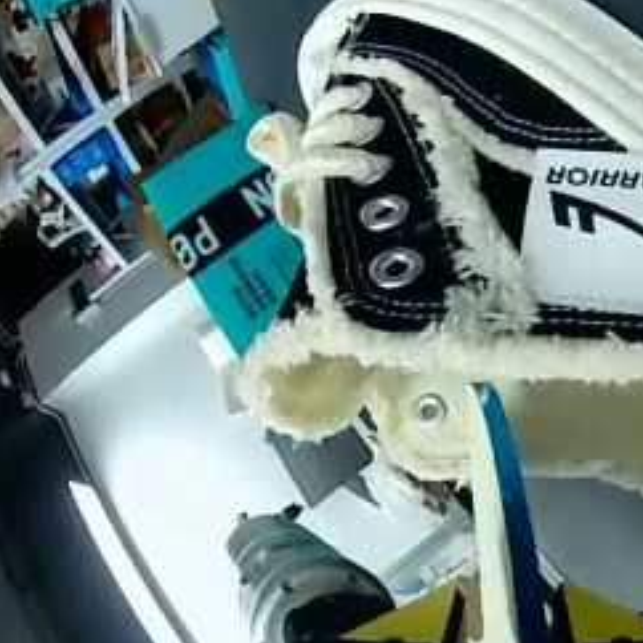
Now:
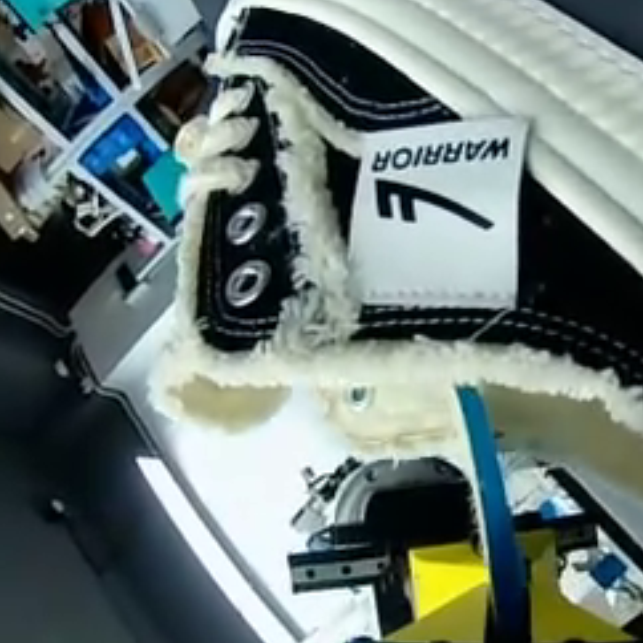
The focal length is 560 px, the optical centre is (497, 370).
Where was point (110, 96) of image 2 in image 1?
[92, 107]
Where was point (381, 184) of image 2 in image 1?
[557, 196]
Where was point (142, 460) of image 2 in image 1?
[73, 485]
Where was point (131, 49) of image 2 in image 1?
[126, 59]
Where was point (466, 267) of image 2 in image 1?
[636, 279]
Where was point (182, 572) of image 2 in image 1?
[104, 604]
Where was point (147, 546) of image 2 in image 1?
[71, 572]
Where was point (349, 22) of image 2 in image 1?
[502, 46]
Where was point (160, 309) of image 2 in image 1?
[111, 331]
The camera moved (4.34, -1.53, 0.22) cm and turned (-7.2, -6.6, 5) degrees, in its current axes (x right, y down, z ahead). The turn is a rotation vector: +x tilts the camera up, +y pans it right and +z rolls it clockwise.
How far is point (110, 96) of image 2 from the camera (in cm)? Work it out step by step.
Same point in image 1: (92, 107)
Lens distortion: too large to triangulate
Depth ≈ 182.9 cm
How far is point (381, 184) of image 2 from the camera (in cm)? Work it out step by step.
Same point in image 1: (557, 196)
Lens distortion: too large to triangulate
Depth ≈ 10.2 cm
